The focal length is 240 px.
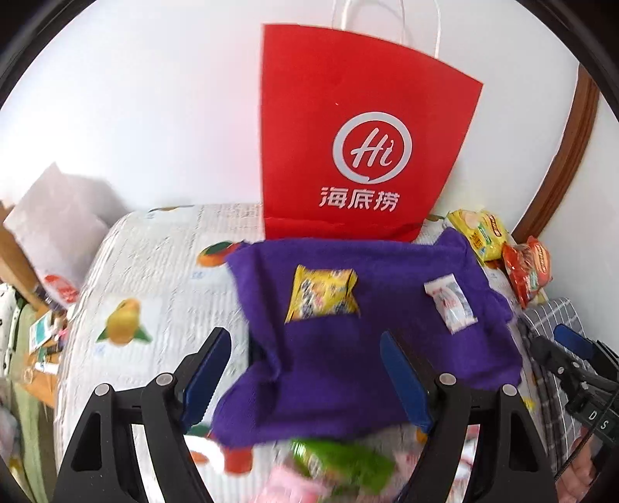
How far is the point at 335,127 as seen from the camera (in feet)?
0.624

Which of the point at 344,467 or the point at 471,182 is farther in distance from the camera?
the point at 471,182

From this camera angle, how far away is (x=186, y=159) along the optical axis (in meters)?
0.308

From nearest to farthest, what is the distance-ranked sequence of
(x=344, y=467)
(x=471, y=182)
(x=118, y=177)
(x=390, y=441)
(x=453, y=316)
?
(x=344, y=467)
(x=390, y=441)
(x=453, y=316)
(x=118, y=177)
(x=471, y=182)

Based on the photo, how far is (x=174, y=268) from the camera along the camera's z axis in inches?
11.16

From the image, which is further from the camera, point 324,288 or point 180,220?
point 180,220

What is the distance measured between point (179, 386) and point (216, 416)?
130 millimetres

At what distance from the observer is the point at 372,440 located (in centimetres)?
17.8

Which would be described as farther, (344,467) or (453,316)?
(453,316)

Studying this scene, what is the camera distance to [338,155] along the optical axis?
21.5 cm

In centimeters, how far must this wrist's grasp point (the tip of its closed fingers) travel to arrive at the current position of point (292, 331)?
12.0

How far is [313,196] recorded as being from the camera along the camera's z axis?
10.14 inches

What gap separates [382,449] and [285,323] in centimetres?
17.0

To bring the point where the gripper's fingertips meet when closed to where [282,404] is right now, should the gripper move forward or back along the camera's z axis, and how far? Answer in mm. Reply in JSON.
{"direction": "forward", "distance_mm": 62}

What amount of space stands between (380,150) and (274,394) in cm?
25.7

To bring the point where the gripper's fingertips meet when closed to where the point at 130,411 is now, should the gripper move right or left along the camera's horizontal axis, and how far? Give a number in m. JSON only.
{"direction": "left", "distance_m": 0.060}

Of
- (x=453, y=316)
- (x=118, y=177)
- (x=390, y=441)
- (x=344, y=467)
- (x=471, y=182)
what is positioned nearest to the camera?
(x=344, y=467)

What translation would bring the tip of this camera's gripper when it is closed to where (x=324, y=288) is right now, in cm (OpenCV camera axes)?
(1.9, -1.6, 10.2)

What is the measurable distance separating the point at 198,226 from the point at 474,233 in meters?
0.455

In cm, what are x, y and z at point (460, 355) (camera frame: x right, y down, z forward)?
(19.5, 10.8, 23.8)

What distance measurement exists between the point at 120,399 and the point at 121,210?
17.48 inches

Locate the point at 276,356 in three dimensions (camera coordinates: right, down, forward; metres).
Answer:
(-0.026, 0.080, 0.208)

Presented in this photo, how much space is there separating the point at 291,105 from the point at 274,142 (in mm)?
42

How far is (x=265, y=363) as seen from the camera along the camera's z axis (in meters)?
0.199

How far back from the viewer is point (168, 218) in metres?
0.341

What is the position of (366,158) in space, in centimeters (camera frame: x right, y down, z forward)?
(6.2, -11.2, 21.7)

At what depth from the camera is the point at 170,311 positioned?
24.5cm
